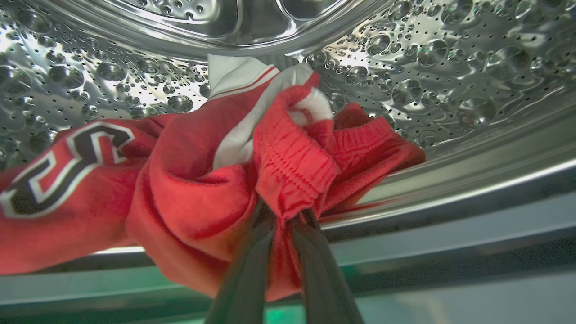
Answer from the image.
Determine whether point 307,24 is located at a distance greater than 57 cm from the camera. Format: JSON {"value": false}
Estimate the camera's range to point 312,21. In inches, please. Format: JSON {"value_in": 10}
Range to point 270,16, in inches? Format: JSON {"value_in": 10}
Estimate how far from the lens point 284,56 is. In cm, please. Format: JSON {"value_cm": 28}
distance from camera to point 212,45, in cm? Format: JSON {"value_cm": 28}
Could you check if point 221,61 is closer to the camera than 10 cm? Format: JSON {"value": false}
